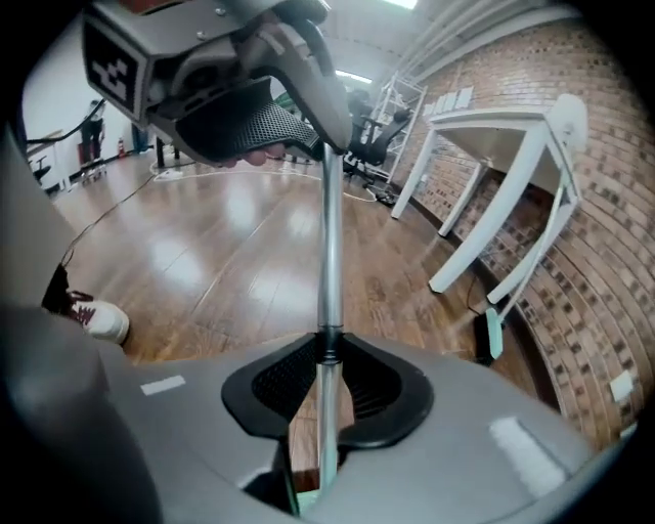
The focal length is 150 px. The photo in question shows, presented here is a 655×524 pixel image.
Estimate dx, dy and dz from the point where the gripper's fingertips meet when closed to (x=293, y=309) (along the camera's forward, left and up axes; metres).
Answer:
(0.262, 0.080, -0.074)

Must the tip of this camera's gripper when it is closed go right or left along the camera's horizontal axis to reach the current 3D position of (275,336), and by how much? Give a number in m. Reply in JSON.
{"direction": "left", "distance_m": 0.107}

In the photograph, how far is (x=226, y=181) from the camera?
0.907 m

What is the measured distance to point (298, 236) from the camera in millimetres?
607

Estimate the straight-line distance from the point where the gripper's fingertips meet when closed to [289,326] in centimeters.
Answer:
26.1

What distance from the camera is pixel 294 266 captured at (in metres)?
0.480

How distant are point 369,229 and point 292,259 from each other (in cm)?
51.7

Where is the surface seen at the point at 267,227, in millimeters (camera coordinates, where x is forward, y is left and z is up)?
(604, 249, 128)

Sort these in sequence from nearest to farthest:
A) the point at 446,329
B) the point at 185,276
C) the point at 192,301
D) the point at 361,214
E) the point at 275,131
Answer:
the point at 275,131 → the point at 192,301 → the point at 185,276 → the point at 446,329 → the point at 361,214

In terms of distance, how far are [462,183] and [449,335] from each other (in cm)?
138.9

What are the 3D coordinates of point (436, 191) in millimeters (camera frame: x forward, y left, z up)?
(1403, -1181, 730)

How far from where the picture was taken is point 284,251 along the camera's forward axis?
52.2 cm

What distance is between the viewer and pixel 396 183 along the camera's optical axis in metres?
2.419

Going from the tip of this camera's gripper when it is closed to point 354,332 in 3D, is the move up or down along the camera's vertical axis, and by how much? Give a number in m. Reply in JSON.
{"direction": "down", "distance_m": 0.131}

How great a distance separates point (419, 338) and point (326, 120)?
519mm

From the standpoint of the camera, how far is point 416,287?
0.559 metres

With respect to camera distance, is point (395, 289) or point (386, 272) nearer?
point (395, 289)

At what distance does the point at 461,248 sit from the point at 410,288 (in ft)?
0.804

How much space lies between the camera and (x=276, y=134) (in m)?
0.106

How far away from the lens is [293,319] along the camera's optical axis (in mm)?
348

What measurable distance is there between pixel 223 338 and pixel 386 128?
2514 millimetres

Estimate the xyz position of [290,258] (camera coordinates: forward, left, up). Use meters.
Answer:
(0.504, 0.126, 0.001)

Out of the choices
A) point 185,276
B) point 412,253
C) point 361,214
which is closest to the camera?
point 185,276

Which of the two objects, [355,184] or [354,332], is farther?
[355,184]

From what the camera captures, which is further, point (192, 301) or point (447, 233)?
point (447, 233)

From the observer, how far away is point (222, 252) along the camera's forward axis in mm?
442

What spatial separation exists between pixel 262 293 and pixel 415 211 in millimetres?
1811
